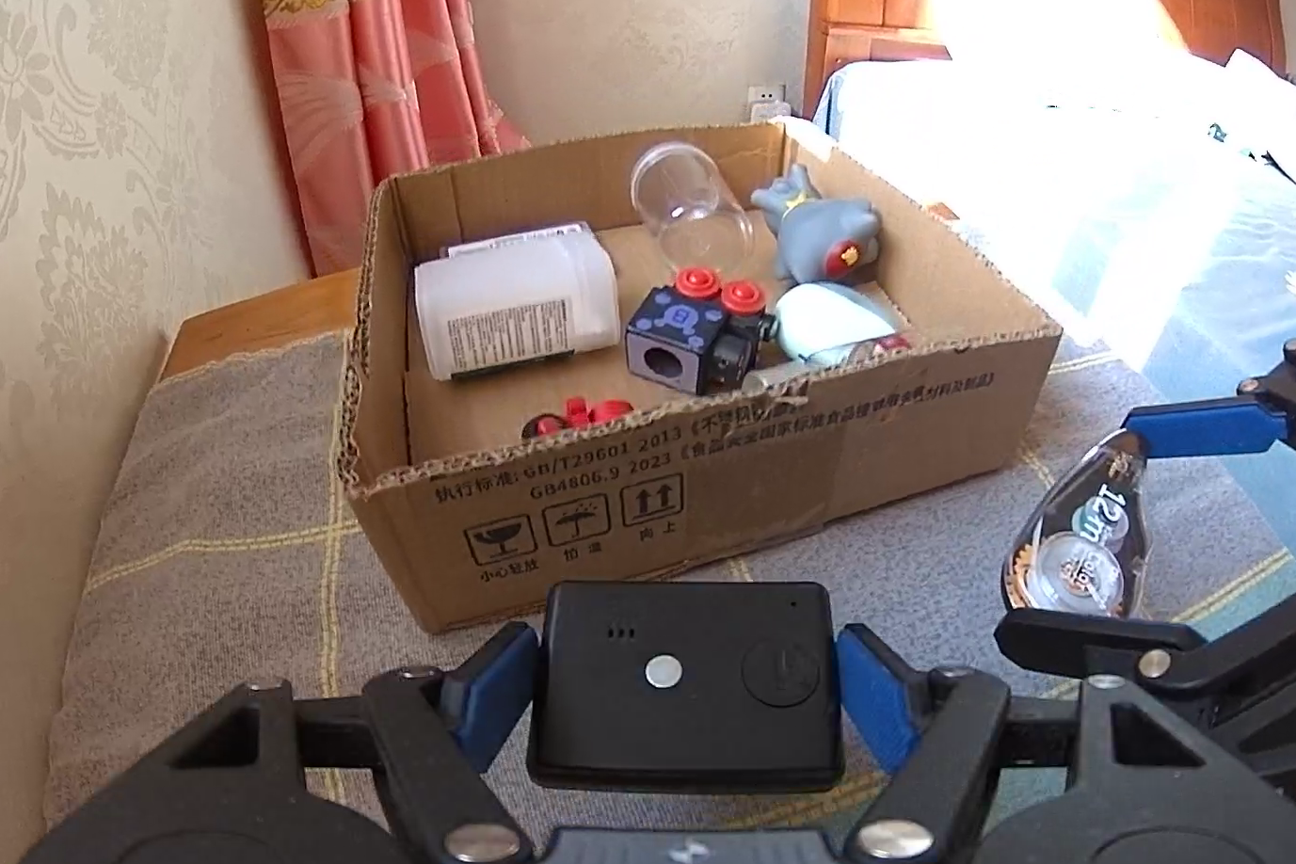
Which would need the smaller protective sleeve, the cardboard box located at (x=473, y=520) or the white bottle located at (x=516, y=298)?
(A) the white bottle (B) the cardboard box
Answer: A
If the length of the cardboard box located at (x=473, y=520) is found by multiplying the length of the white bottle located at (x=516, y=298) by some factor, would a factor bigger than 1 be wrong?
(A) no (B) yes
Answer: A
